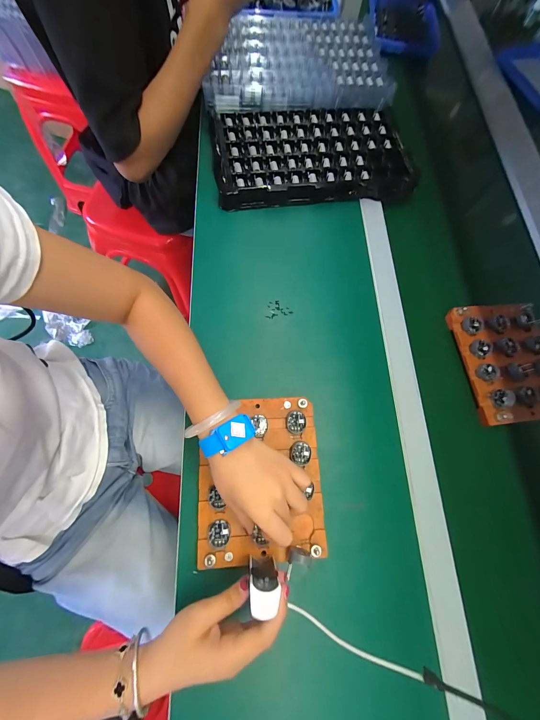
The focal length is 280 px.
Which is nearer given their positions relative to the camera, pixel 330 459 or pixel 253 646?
pixel 253 646

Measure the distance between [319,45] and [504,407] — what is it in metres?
0.738

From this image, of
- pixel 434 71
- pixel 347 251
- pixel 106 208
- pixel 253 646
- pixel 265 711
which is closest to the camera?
pixel 253 646

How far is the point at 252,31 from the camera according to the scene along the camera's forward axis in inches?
20.88

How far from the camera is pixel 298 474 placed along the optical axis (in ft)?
0.982

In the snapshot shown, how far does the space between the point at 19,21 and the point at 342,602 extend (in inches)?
56.99

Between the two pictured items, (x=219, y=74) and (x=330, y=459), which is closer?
(x=330, y=459)

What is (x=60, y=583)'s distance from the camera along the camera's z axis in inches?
15.42

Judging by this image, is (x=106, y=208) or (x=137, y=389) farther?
(x=106, y=208)

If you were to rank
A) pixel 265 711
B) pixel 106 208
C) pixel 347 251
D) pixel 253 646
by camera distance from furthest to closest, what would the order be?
pixel 106 208 → pixel 347 251 → pixel 265 711 → pixel 253 646

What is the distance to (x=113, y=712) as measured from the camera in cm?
24.0

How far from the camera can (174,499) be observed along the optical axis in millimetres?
531

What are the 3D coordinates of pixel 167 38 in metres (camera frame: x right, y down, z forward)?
(-0.148, -0.465, 0.408)

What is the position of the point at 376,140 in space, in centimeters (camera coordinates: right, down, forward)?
(20.0, -41.2, 53.1)

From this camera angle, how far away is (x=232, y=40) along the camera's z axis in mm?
528

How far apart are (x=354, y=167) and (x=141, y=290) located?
17.64 inches

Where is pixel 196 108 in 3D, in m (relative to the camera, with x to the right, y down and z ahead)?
(-0.130, -0.444, 0.500)

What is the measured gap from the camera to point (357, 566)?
35.9 cm

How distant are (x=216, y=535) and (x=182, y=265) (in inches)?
25.64

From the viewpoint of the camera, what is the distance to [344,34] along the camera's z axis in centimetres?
56.8

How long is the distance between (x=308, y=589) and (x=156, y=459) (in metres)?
0.288

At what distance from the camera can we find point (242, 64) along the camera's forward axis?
0.524m

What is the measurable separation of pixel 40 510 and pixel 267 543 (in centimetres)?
27.1
